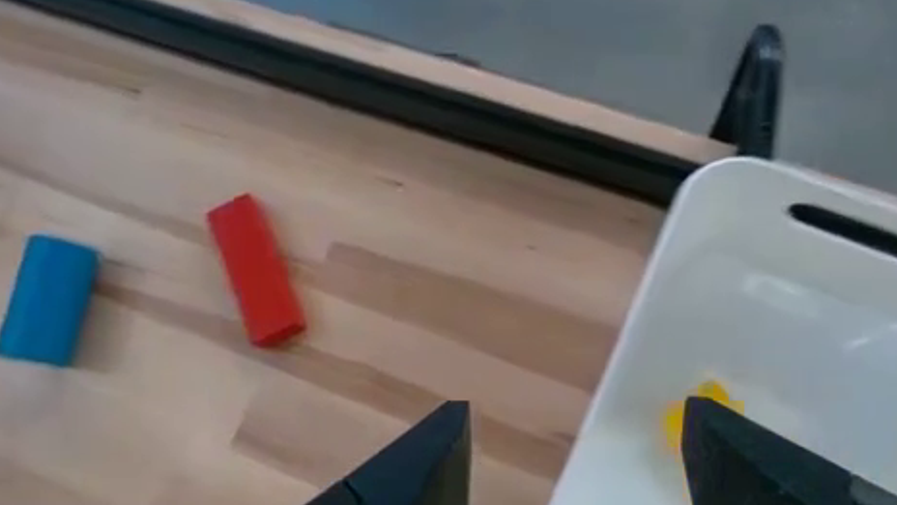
**In a Ken Burns effect going from the blue cylinder at (x=37, y=337) to the red bar, does the view drift right or left?
[A] right
[B] left**
A

**From the camera's view, is it false that the red bar is to the left of the gripper?
[A] no
[B] yes**
A

**Which way should the wrist camera pan, left or right, to bring the white tray at (x=874, y=353) to the middle of the image?
[A] left
[B] right**
B

**Which half of the picture would contain the blue cylinder at (x=37, y=337), left or right, after a flip that keeps the left and right edges where they are?
[A] left
[B] right**
A

